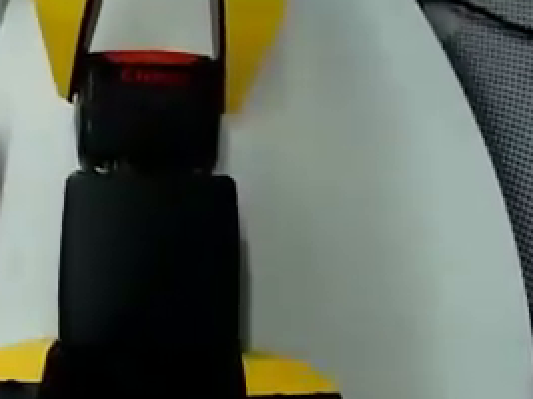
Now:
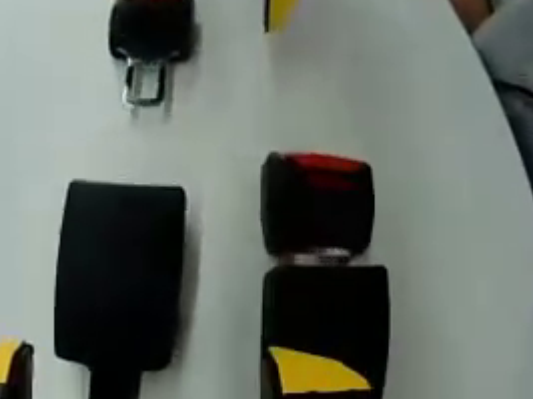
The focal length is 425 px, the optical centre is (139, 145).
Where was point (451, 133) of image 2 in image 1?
[350, 39]
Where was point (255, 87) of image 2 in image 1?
out of view
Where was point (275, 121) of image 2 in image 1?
[115, 29]
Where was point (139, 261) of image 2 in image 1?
out of view
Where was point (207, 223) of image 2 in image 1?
[18, 139]
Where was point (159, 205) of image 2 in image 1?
out of view
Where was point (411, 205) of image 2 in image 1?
[291, 115]
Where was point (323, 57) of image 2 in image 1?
out of view
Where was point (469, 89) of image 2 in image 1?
out of view
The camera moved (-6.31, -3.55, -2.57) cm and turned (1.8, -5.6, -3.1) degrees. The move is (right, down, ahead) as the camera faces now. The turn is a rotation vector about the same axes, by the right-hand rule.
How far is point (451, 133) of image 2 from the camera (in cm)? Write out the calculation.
Match in image 1: (350, 39)
Lens distortion: too large to triangulate
Depth ≈ 21.5 cm
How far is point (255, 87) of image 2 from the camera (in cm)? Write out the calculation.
Match in image 1: out of view, so can't triangulate
Depth ≈ 23.6 cm
